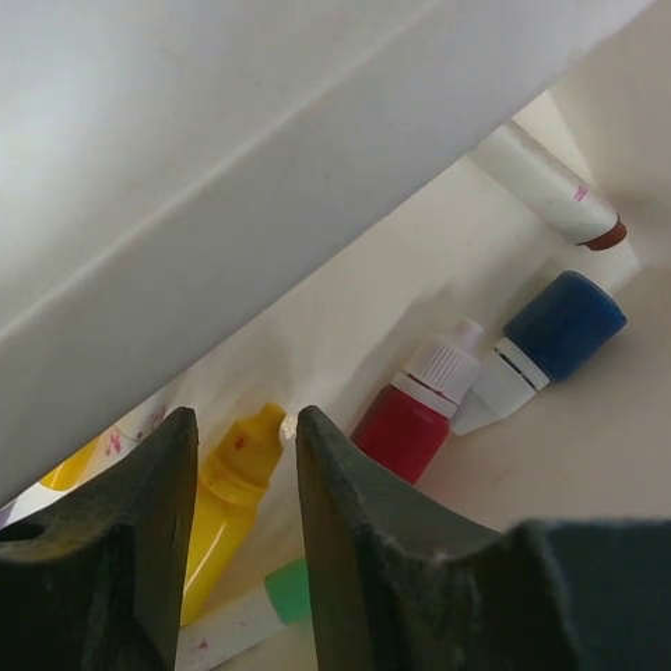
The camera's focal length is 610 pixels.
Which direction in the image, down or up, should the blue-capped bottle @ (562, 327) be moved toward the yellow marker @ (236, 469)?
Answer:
down
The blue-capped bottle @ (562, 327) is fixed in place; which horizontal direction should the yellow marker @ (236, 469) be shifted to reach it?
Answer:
right
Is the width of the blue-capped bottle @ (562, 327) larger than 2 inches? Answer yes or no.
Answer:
no
